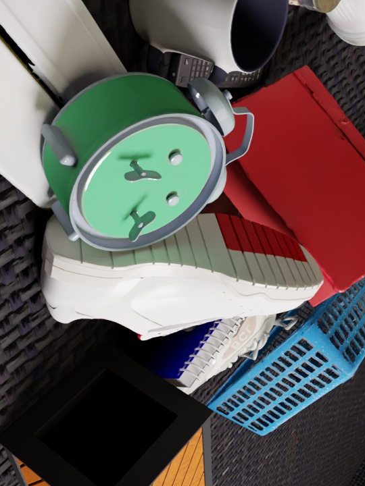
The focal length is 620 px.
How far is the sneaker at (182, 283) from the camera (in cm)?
53.6
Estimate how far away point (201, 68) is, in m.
0.589
